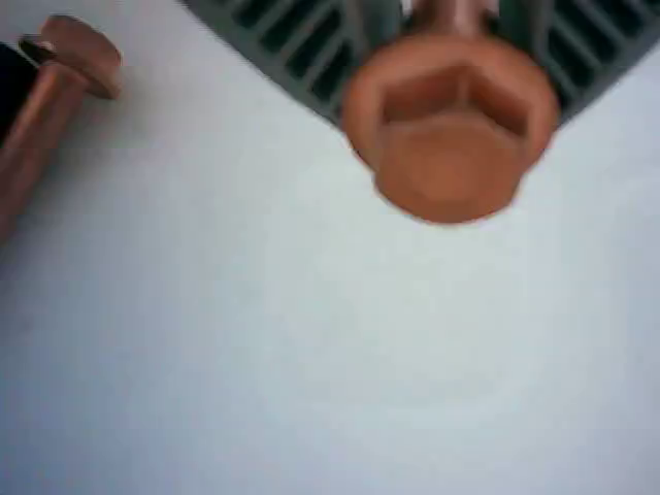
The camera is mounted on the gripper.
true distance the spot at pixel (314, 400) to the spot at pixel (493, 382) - 9 centimeters.
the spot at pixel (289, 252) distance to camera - 21 centimeters.
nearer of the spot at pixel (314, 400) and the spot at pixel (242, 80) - The spot at pixel (242, 80).
